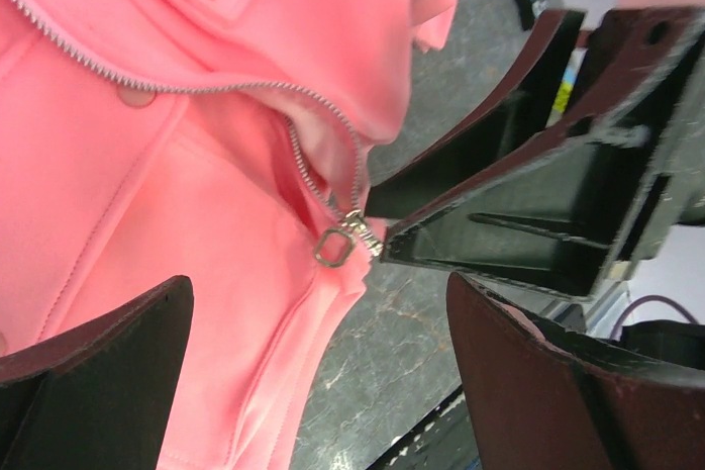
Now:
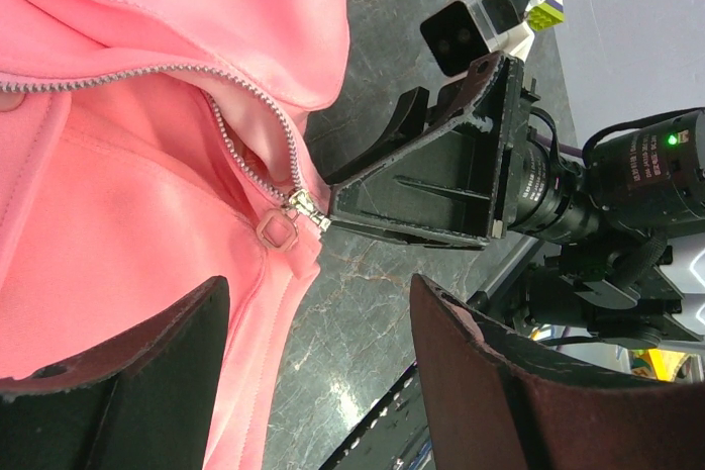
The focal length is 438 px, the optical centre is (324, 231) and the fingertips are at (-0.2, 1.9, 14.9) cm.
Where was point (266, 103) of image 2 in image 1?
[344, 126]
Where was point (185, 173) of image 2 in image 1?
[260, 183]
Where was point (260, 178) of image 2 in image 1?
[322, 197]
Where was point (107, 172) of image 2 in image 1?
[200, 171]
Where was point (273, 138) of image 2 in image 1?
[340, 161]
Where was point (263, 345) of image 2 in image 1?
[302, 355]
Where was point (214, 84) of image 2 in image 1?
[298, 110]
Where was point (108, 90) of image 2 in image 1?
[211, 107]
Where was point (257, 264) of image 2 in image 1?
[310, 274]
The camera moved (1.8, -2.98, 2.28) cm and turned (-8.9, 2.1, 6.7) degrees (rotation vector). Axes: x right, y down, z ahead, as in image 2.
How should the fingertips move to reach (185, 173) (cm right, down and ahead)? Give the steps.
Match in image 1: (260, 183)
Lens distortion: small
With the camera's turn undone = (260, 183) rotated by (8.9, -2.1, -6.7) degrees = (232, 121)
Parallax in y = 121 − 173 = -52 px
Pixels from centre = 121 − 231 = -110 px
Depth = (focal length × move down − pixels from centre × move ahead) ÷ parallax = (438 × (-2.98) − (-110) × 2.28) ÷ (-52) = (-1305.24 − (-250.8)) ÷ (-52) = -1054.44 ÷ (-52) = 20.3 cm
Right of the camera = (x − centre x) × depth ÷ focal length = (185 − 324) × 20.3 ÷ 438 = -6.4 cm
Down from the camera = (y − centre y) × depth ÷ focal length = (173 − 231) × 20.3 ÷ 438 = -2.7 cm
Offset = (right, down, depth) − fingertips = (-6.4, -2.7, 20.3) − (-0.2, 1.9, 14.9) = (-6.2, -4.6, 5.4) cm
Between the fingers? no
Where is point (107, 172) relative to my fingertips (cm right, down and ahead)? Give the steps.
Match in image 1: (200, 171)
Lens distortion: small
With the camera's turn undone = (200, 171) rotated by (8.9, -2.1, -6.7) degrees = (168, 115)
Parallax in x = 168 − 107 = 61 px
Pixels from centre = 168 − 324 = -156 px
Depth = (focal length × move right − pixels from centre × move ahead) ÷ parallax = (438 × 1.8 − (-156) × 2.28) ÷ 61 = (788.4 − (-355.68)) ÷ 61 = 1144.08 ÷ 61 = 18.8 cm
Right of the camera = (x − centre x) × depth ÷ focal length = (107 − 324) × 18.8 ÷ 438 = -9.3 cm
Down from the camera = (y − centre y) × depth ÷ focal length = (172 − 231) × 18.8 ÷ 438 = -2.5 cm
Offset = (right, down, depth) − fingertips = (-9.3, -2.5, 18.8) − (-0.2, 1.9, 14.9) = (-9.1, -4.4, 3.9) cm
Between the fingers? no
